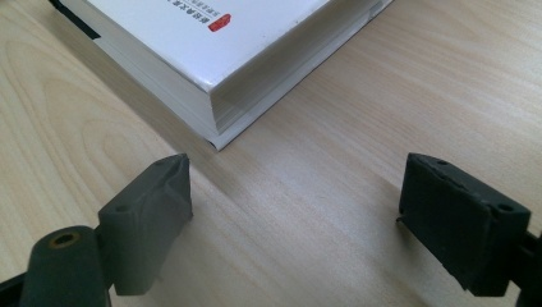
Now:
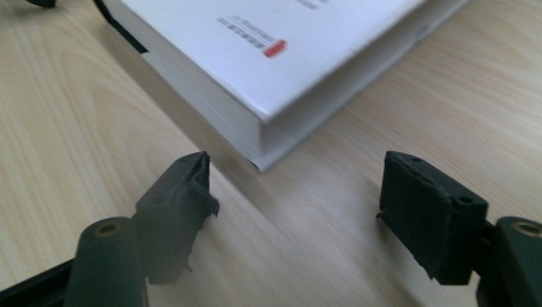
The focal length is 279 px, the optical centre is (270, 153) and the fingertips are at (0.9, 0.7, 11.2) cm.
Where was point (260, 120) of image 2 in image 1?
[207, 94]
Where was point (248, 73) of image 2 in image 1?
[193, 48]
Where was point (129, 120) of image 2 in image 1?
[82, 107]
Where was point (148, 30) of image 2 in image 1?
[94, 11]
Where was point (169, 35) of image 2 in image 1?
[113, 13]
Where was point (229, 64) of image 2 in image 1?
[174, 40]
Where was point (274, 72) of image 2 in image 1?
[218, 45]
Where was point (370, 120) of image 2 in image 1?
[325, 94]
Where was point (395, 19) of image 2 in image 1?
out of view
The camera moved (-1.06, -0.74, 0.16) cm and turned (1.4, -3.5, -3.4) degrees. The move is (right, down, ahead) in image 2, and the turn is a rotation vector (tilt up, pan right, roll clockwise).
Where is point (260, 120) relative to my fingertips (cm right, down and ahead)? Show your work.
In image 1: (207, 94)
Lens distortion: small
Corrected for the turn = (207, 94) rotated by (-1.4, 3.5, 3.4) degrees = (228, 99)
Parallax in x = 228 - 260 = -32 px
Pixels from centre = 228 - 270 = -42 px
Depth = (focal length * move right - pixels from centre * move ahead) / parallax = (279 * (-1.06) - (-42) * 0.16) / (-32) = (-295.74 - (-6.72)) / (-32) = -289.02 / (-32) = 9.0 cm
Right of the camera = (x - centre x) * depth / focal length = (260 - 270) * 9.0 / 279 = -0.3 cm
Down from the camera = (y - centre y) * depth / focal length = (120 - 153) * 9.0 / 279 = -1.1 cm
Offset = (right, down, depth) - fingertips = (-0.3, -1.1, 9.0) - (0.9, 0.7, 11.2) = (-1.2, -1.8, -2.2) cm
If I closed now, would that point be between the fingertips? no
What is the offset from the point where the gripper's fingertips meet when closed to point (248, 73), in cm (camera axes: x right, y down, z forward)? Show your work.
In image 1: (193, 48)
Lens distortion: small
Corrected for the turn = (193, 48) rotated by (-1.4, 3.5, 3.4) degrees = (218, 53)
Parallax in x = 218 - 248 = -30 px
Pixels from centre = 218 - 270 = -52 px
Depth = (focal length * move right - pixels from centre * move ahead) / parallax = (279 * (-1.06) - (-52) * 0.16) / (-30) = (-295.74 - (-8.32)) / (-30) = -287.42 / (-30) = 9.6 cm
Right of the camera = (x - centre x) * depth / focal length = (248 - 270) * 9.6 / 279 = -0.8 cm
Down from the camera = (y - centre y) * depth / focal length = (73 - 153) * 9.6 / 279 = -2.8 cm
Offset = (right, down, depth) - fingertips = (-0.8, -2.8, 9.6) - (0.9, 0.7, 11.2) = (-1.7, -3.5, -1.6) cm
If I closed now, would that point be between the fingertips? no
